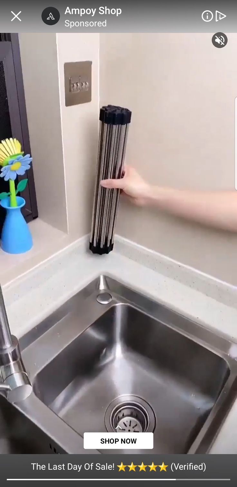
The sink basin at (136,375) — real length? 40.6 cm
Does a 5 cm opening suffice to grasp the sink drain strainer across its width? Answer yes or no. No
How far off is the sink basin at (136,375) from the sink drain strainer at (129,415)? 9.7 cm
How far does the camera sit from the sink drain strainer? 106.4 cm
